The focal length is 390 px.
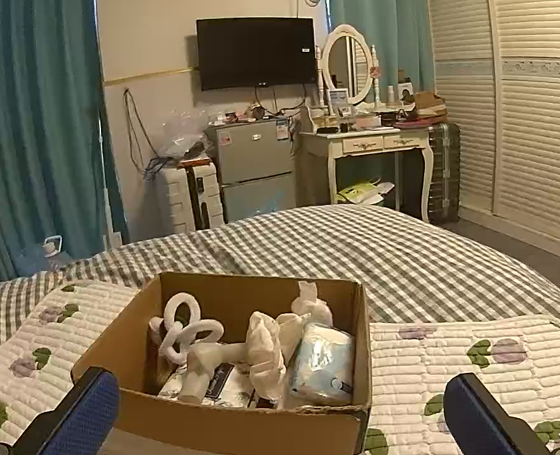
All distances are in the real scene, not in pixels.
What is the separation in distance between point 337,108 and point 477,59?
3.463 feet

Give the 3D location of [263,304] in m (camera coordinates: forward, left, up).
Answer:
(0.401, 0.017, -0.080)

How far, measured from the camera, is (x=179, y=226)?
1.91 meters

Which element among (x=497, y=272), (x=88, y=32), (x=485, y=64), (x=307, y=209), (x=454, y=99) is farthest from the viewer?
(x=454, y=99)

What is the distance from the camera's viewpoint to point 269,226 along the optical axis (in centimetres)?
77.7

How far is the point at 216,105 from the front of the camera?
7.219ft

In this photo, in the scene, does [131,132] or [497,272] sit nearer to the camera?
[497,272]

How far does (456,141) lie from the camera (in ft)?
7.92

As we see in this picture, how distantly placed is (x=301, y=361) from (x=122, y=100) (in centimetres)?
210.6

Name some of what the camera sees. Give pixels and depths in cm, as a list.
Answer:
- small fridge [253,176]: 203.4 cm
- pale blue tissue pack [322,363]: 32.0 cm
- checked bedspread [411,265]: 57.3 cm
- dressing table [373,145]: 218.9 cm
- wardrobe [524,88]: 191.7 cm
- white looped toy [187,331]: 35.3 cm

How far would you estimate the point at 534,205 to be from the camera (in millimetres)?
2057

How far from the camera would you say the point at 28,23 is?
1676mm

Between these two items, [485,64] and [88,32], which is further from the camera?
[485,64]

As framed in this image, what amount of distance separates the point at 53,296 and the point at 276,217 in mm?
466

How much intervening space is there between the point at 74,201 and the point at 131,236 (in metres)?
0.42

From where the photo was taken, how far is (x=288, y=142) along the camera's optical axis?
209.0cm

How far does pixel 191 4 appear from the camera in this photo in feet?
6.55

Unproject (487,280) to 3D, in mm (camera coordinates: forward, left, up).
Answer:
(500, -299, -71)
